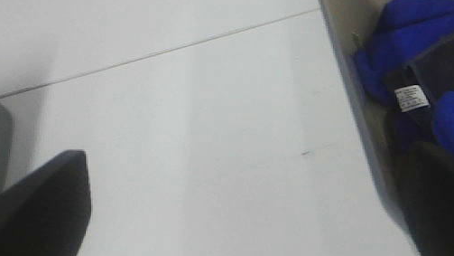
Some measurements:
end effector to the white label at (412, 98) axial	32 cm
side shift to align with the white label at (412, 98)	18 cm right
